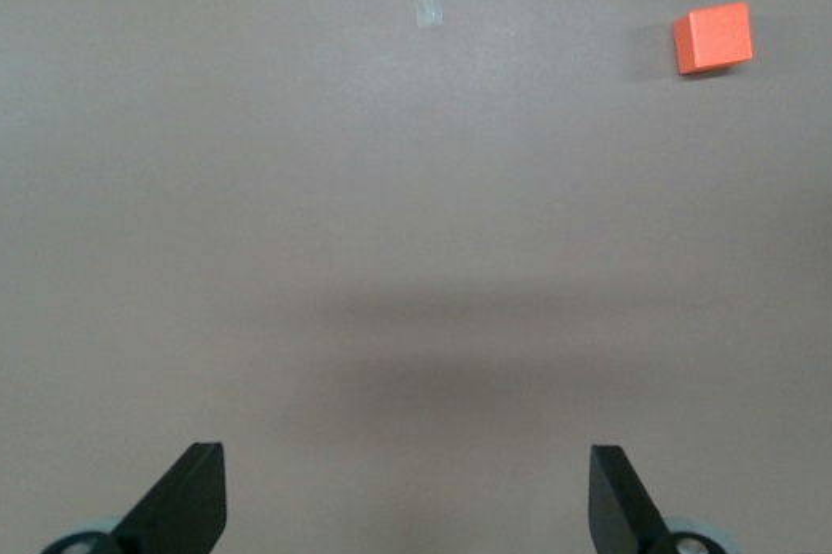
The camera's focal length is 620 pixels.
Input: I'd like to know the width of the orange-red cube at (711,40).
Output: approximately 6.4 cm
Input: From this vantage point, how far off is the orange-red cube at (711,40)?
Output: approximately 52.9 cm
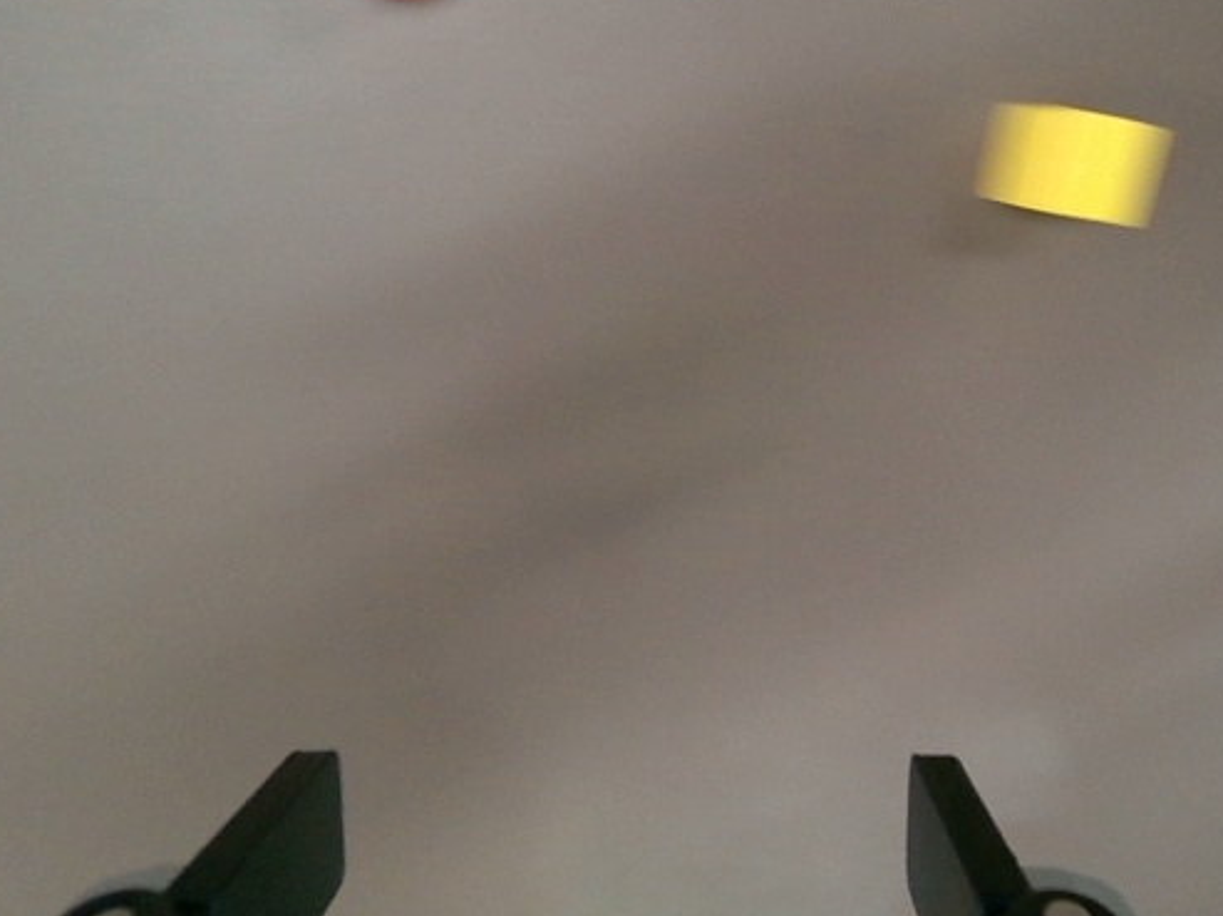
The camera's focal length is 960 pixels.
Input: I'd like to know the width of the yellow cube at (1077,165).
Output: approximately 5.3 cm
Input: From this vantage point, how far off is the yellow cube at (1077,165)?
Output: approximately 46.9 cm
